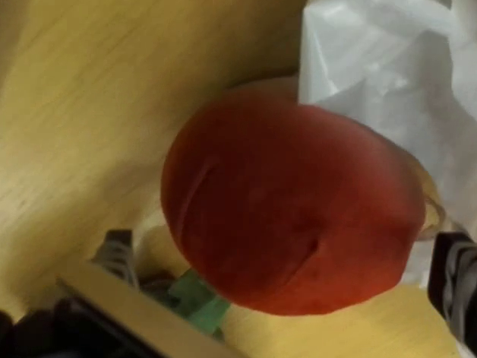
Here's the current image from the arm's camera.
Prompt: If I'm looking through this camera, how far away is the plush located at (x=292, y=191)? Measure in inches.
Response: 6.1 inches.

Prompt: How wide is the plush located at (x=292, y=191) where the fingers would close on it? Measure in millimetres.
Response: Just about 79 millimetres.

